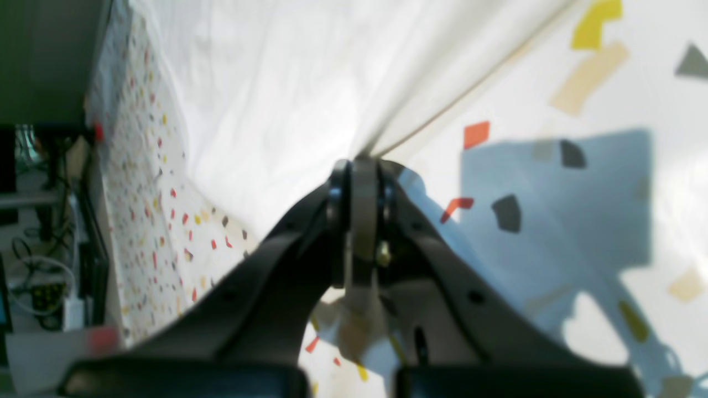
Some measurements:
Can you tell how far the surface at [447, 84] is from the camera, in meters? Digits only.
0.096

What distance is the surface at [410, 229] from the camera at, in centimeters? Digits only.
8.5

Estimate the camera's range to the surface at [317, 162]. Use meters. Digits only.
0.140

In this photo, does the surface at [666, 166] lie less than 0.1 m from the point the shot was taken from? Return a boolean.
True

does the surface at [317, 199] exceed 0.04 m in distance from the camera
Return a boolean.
True

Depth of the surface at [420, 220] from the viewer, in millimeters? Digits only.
89

